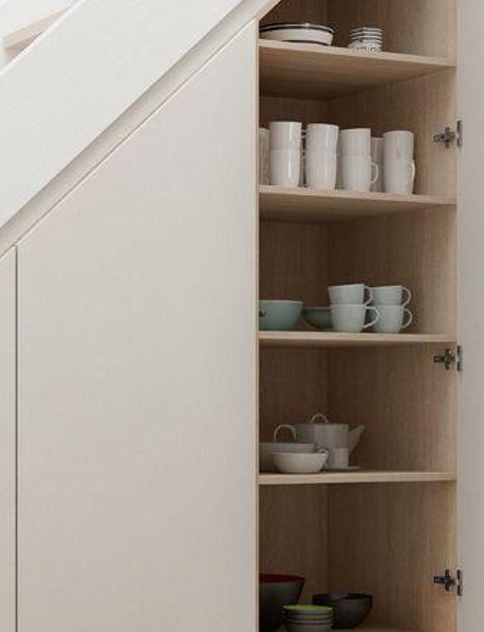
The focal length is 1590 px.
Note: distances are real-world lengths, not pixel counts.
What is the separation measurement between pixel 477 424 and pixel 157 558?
2.60ft

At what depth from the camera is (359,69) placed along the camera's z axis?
369 cm

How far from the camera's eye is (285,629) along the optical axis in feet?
12.2

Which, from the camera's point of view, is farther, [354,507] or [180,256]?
[354,507]

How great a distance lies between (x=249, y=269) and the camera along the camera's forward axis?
336 cm

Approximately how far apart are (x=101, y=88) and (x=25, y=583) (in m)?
0.99

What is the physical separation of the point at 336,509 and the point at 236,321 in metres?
0.91

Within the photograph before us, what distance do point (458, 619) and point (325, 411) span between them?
2.47 ft

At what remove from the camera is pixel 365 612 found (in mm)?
3720

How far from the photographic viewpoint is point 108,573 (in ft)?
10.4

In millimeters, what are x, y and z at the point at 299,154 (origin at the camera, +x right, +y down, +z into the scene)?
(128, -359, 3524)

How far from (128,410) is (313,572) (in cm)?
107

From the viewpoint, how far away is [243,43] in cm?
336

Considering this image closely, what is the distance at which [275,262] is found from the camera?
4.09m

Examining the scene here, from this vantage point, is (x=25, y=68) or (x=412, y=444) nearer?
(x=25, y=68)

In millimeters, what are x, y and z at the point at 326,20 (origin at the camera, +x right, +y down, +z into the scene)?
(225, -782, 4195)

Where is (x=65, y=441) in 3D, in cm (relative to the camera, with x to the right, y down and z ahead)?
(-35, 25, 314)

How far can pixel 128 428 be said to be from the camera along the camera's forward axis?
10.5 ft

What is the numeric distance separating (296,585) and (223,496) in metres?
0.47

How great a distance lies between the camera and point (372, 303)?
146 inches

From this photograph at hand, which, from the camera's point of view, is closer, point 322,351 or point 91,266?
point 91,266
